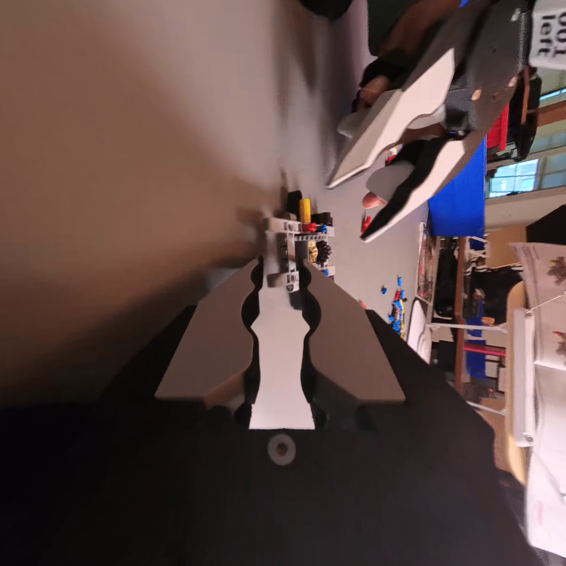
Q: Depth order question: does the surface at [262, 57] come after the surface at [101, 276] going away from the camera?
A: Yes
Q: How far is the surface at [352, 309] from me, looking through this camera?
A: Approx. 9.4 cm
Q: What's the distance from my viewpoint to the surface at [384, 411]?
A: Approx. 6.1 cm
